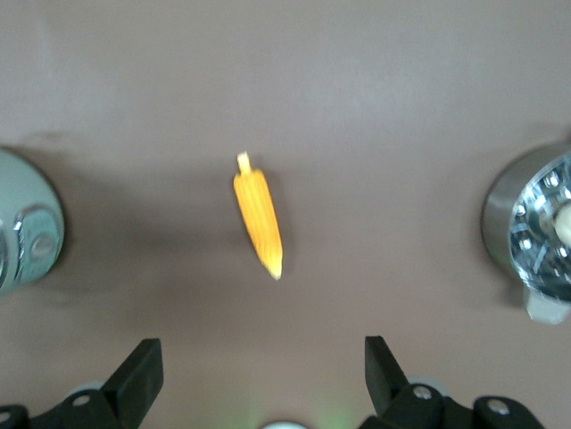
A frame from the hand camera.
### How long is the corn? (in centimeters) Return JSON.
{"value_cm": 21.5}

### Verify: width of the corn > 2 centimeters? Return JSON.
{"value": true}

